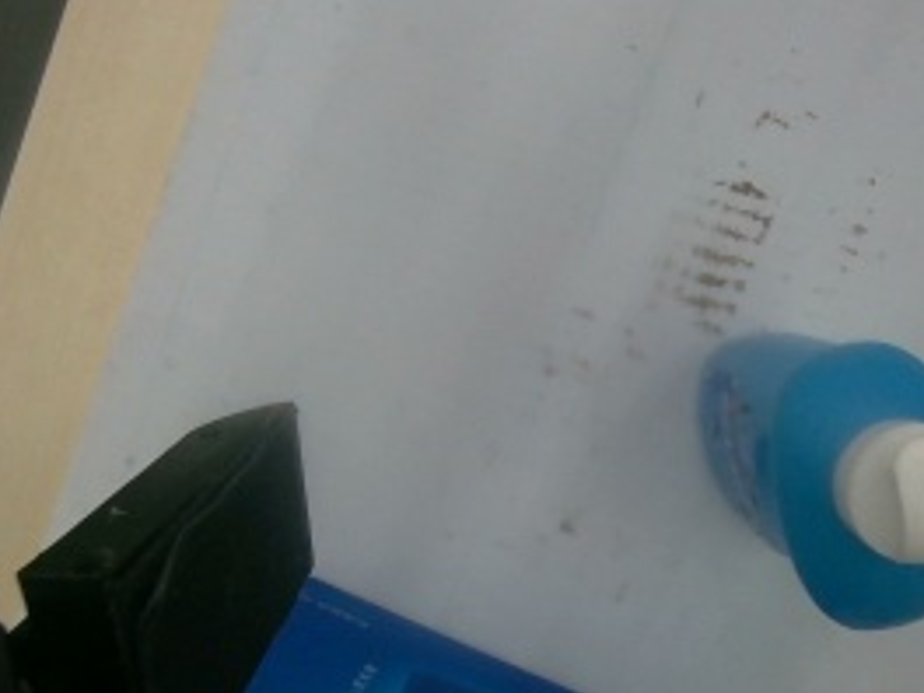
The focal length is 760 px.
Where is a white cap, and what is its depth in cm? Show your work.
Location: (894, 474)
Edge pixels: (880, 550), (903, 423)
Size in the image = √((903 − 880)² + (550 − 423)²) = 129 px
True size ≈ 2.9 cm
Distance from the camera = focal length × true size / size in the image = 760 × 2.9 / 129 = 17.1 cm
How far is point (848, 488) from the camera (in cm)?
17.6
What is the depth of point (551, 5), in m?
0.35
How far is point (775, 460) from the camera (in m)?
0.20
